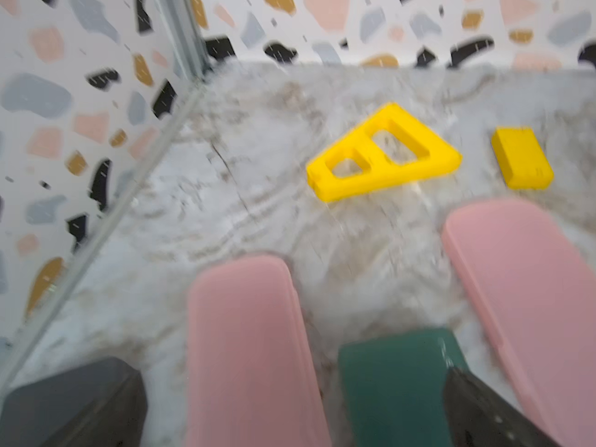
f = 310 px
If I want the fingers aimed exactly at the pink case at x=258, y=432, how do I shift them without going forward?
A. left by 2.0 cm and up by 8.8 cm
B. left by 2.0 cm and down by 8.8 cm
Answer: B
Along the direction of approach, how far does the green case at x=392, y=370 lie ahead of the tips?
A. 0.6 cm
B. 2.6 cm
C. 5.3 cm
D. 1.3 cm
Answer: C
Which side would I find the green case at x=392, y=370 on relative to my fingers, left or right?
A. left
B. right
Answer: B
how far in front of the tool tip is the pink case at x=258, y=432, along the approach
A. 3.7 cm
B. 2.1 cm
Answer: A
